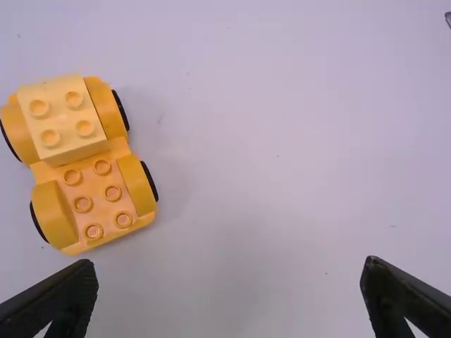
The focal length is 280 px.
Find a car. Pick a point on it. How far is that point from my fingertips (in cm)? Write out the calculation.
Where the fingertips would meet: pixel (228, 273), depth ≈ 9.5 cm
Car: pixel (85, 170), depth ≈ 15.0 cm
Ahead = object depth - fingertip depth = 15.0 - 9.5 = 5.5 cm
Right of the fingertips ≈ -7.8 cm
Down from the fingertips ≈ -3.6 cm
Straight-line distance = √(ahead² + right² + down²) = √(5.5² + (-7.8)² + (-3.6)²) = 10.2 cm
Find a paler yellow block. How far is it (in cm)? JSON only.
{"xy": [62, 118], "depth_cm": 13.6}
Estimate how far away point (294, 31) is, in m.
0.242
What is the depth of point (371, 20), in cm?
27.4
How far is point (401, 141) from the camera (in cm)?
25.0
